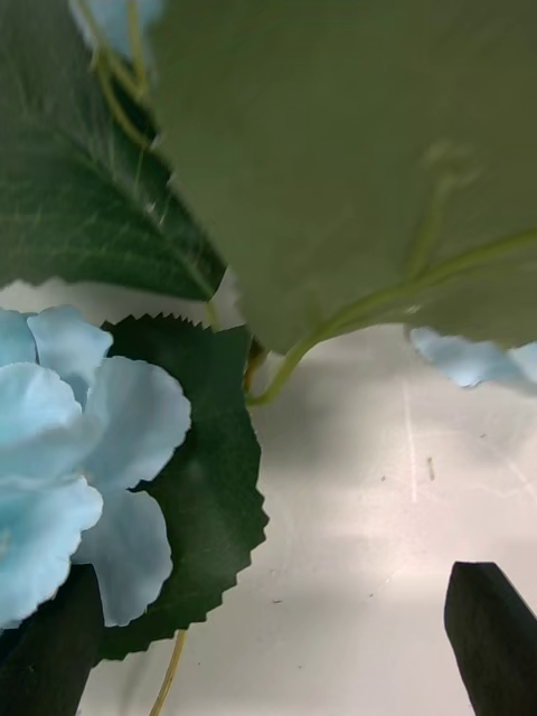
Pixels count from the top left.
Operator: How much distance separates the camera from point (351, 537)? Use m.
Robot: Roughly 0.135m.
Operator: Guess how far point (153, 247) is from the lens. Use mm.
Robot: Roughly 97mm.
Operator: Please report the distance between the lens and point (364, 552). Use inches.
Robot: Roughly 5.3in.
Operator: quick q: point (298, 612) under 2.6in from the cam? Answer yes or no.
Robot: No.
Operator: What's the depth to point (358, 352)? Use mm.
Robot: Roughly 122mm.
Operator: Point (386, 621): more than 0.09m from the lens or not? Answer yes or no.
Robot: Yes.
